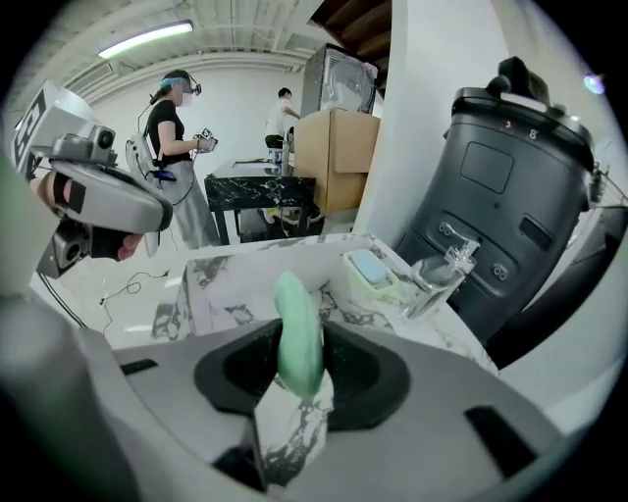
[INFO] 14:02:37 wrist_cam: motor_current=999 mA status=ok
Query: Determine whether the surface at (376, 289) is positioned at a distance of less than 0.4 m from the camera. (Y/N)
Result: Y
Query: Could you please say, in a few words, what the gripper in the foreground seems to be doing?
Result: Holding a soft-looking green object
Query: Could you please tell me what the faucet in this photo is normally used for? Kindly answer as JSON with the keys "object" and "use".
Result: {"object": "faucet", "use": "controlling the flow of water"}
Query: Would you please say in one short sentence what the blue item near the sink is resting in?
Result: The blue item is resting in a pale green dish.
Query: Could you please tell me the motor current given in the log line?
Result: The motor current given in the log line is 999 mA.
